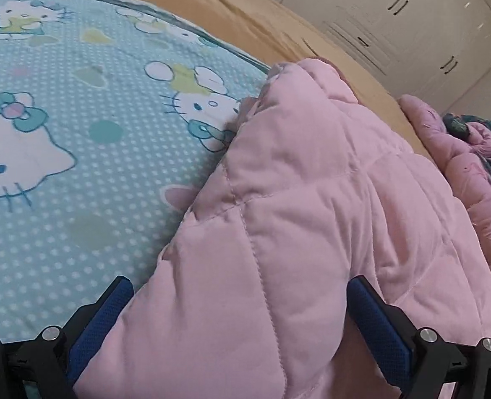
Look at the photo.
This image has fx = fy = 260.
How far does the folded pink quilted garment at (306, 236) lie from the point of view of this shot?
3.9 in.
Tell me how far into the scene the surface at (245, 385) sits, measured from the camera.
2.8 in.
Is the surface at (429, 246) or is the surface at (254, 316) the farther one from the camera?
The surface at (429, 246).
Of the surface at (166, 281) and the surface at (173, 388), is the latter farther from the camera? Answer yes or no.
No.
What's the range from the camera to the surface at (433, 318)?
3.6 in.
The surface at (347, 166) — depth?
4.9 in.
